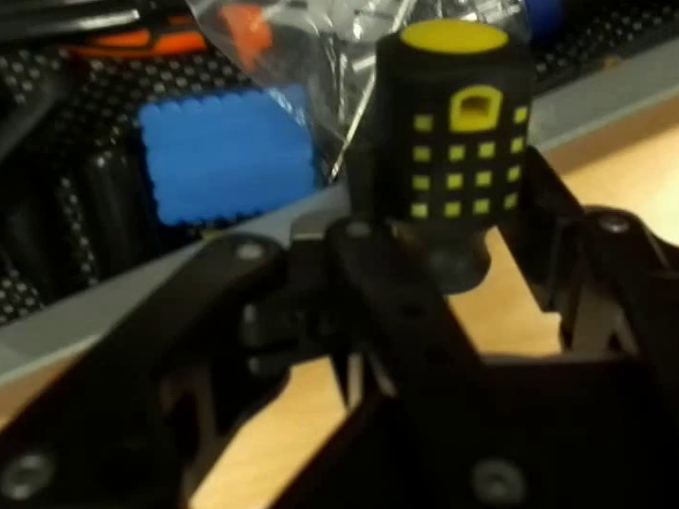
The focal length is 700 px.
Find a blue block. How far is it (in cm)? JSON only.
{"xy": [227, 143], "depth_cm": 22.6}
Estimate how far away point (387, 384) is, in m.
0.086
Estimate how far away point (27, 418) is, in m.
0.081
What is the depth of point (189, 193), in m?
0.226
